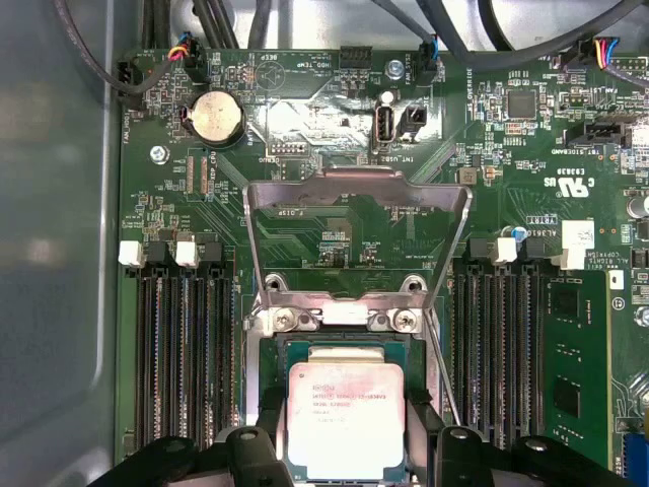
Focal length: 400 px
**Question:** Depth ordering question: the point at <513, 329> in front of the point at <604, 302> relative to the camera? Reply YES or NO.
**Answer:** NO

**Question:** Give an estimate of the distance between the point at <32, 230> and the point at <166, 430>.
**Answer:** ~8.9 cm

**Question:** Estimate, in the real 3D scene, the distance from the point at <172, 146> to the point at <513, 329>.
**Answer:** Roughly 15.3 cm in a straight line.

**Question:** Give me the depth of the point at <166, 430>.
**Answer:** I'd estimate 15.7 cm.

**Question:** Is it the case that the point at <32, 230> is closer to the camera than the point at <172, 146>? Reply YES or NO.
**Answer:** YES

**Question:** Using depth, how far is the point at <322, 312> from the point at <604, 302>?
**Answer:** It's about 9.5 cm.

